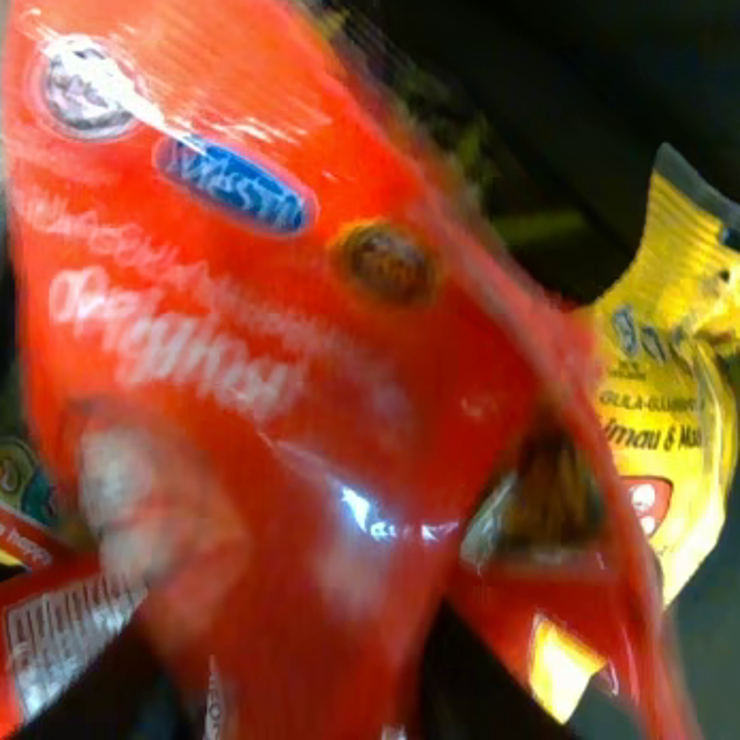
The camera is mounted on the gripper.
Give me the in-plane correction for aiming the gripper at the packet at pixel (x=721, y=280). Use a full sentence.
Pointing the fingers straight at the packet at pixel (x=721, y=280) calls for a shift of 9.3cm to the right and 2.2cm up.
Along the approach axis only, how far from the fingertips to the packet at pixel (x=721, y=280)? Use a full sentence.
In the gripper's forward direction, the gap from the tips to the packet at pixel (x=721, y=280) measures 7.0cm.
